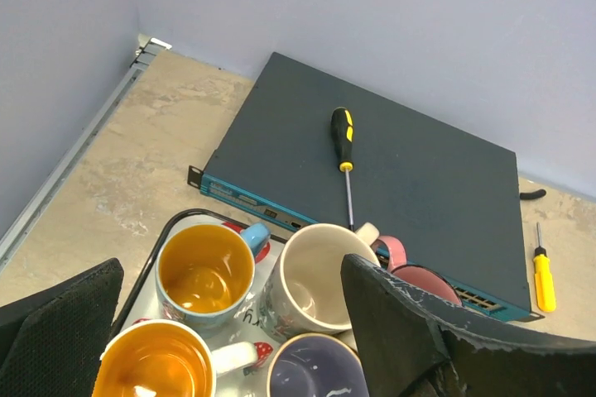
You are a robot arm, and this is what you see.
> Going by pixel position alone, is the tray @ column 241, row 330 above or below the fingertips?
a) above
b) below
b
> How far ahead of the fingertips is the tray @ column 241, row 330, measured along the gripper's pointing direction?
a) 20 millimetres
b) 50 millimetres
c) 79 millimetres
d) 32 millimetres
c
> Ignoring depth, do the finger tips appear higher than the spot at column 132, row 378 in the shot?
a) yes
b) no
a
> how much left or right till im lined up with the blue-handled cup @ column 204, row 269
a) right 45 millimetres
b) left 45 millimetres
b
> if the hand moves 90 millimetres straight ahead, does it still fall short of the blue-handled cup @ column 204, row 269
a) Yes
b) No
a
